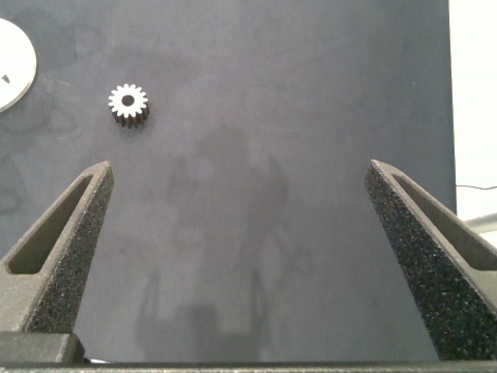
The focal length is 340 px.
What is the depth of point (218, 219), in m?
0.365
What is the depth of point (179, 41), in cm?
42.5
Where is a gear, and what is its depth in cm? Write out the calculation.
Location: (128, 102)
Edges: (128, 85), (128, 126)
Size in pixels = 126 - 85 = 41 px
True size ≈ 4.6 cm
Distance from the camera = focal length × true size / size in pixels = 340 × 4.6 / 41 = 38.1 cm
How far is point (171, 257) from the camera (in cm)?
35.0
